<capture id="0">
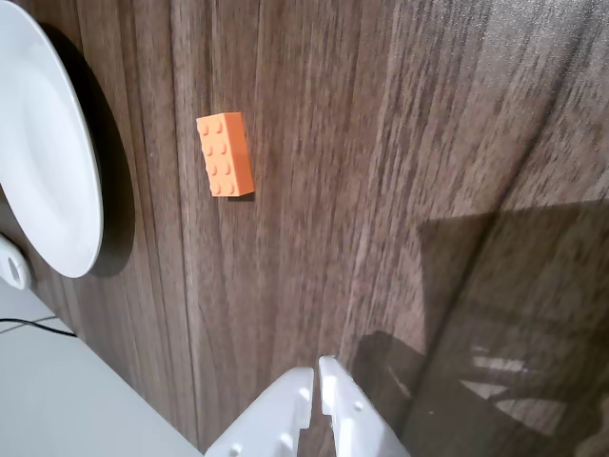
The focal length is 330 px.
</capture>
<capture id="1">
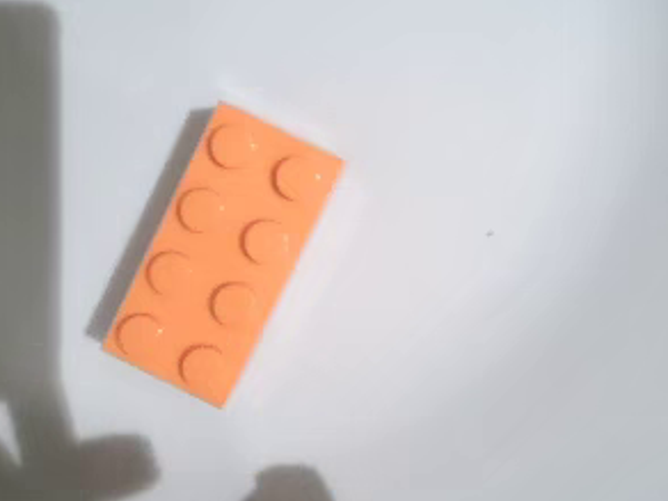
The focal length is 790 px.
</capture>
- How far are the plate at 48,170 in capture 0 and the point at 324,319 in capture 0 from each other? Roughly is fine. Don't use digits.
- Twenty-six centimetres
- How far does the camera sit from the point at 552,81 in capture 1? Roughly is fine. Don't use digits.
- Twelve centimetres
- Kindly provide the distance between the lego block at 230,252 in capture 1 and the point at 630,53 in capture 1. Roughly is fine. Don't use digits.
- Six centimetres
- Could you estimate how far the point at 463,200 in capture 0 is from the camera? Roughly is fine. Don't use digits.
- Ten centimetres
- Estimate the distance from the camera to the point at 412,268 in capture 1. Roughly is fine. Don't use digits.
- Twelve centimetres
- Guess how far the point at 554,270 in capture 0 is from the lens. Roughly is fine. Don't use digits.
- Nine centimetres
